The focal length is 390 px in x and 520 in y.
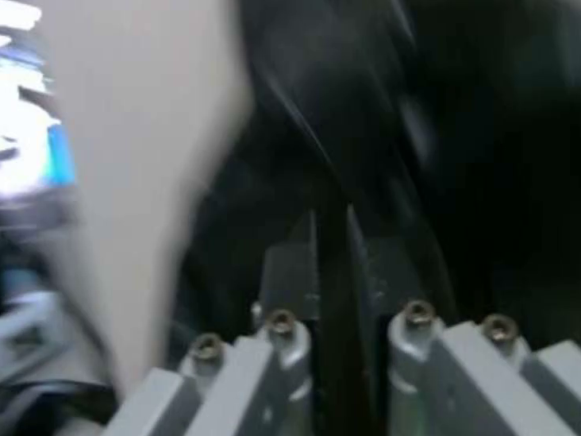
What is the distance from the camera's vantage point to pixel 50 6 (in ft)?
2.119

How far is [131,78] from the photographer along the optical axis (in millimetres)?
611

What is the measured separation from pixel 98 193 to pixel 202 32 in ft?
1.017

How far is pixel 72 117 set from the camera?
677mm

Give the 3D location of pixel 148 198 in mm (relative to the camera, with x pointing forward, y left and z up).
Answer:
(652, 236, 26)

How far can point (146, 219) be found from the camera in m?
0.665

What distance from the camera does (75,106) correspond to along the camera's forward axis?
671mm

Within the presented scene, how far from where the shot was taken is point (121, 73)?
61.6 centimetres

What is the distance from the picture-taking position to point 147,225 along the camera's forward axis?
66.7 centimetres

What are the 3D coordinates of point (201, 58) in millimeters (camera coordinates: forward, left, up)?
(553, 128, 173)

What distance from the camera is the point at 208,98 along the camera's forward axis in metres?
0.563

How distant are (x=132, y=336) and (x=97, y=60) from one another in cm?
36.9

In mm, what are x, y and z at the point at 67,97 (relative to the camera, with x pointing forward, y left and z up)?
(672, 385, 157)

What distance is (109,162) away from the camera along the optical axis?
67.0cm

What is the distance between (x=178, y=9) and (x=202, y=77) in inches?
3.09
